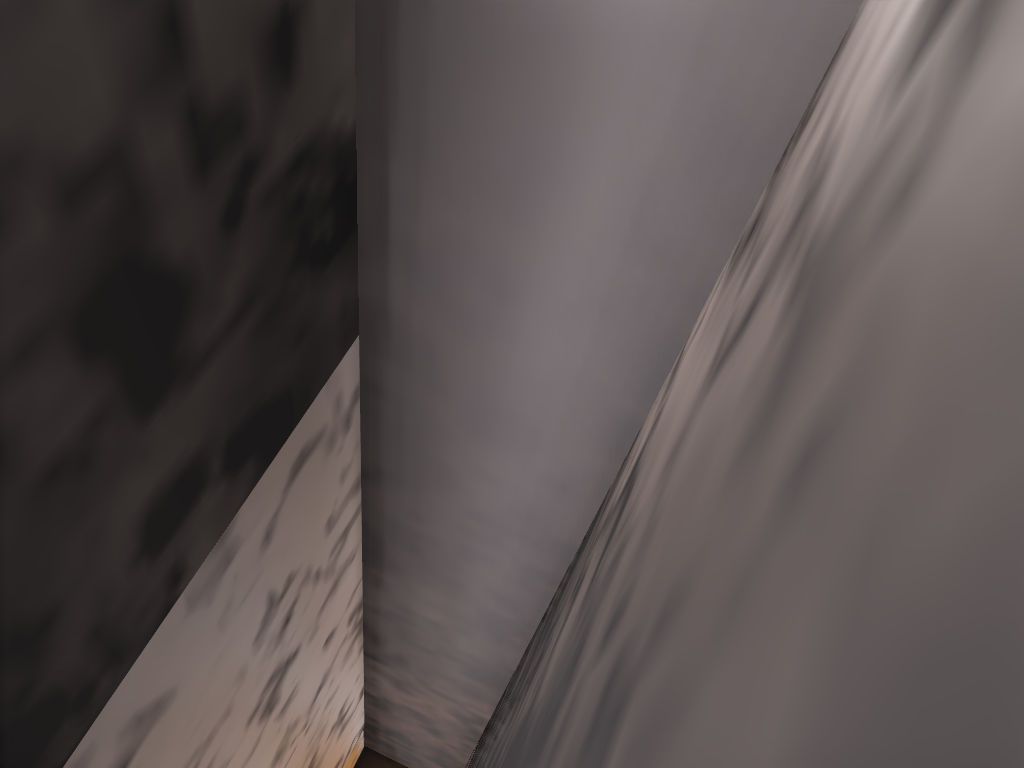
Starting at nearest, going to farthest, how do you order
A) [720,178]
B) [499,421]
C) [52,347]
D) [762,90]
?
[52,347] < [762,90] < [720,178] < [499,421]

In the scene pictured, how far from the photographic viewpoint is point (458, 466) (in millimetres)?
351

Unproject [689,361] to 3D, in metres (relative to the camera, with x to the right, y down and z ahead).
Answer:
(0.038, -0.005, 0.189)

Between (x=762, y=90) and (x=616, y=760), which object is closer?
(x=616, y=760)

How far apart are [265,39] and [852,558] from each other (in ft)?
0.540

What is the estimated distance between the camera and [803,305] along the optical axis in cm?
7.6

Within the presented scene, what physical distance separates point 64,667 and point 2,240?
4.57 inches

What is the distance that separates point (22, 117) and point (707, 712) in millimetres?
119

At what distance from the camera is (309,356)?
268 mm

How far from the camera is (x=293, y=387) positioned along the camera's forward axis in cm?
26.6

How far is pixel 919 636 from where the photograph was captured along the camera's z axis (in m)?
0.027

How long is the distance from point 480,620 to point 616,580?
357 mm

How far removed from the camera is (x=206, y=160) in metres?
0.169

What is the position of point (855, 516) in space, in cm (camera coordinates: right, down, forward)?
(1.5, 0.6, 3.8)

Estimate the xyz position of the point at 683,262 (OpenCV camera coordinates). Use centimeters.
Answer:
(4.2, -3.0, 21.9)

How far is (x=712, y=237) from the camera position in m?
0.209

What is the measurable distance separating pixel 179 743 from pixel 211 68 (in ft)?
0.794

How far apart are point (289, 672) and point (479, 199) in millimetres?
287

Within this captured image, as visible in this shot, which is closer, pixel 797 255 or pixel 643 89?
pixel 797 255

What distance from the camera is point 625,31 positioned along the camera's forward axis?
0.582 feet

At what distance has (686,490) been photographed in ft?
0.326

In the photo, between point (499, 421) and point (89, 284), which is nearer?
point (89, 284)

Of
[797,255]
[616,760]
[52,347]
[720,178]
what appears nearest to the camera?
[616,760]
